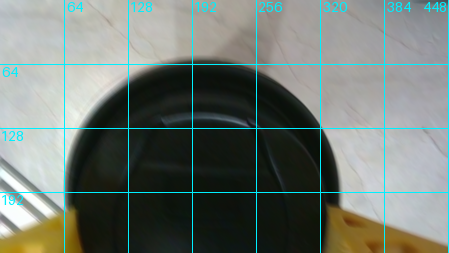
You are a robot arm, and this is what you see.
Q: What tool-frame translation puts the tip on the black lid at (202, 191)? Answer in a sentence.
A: The end effector reaches the black lid at (202, 191) with its fingertips after moving 0.0 inches to the left, 0.7 inches up and 0.2 inches back.
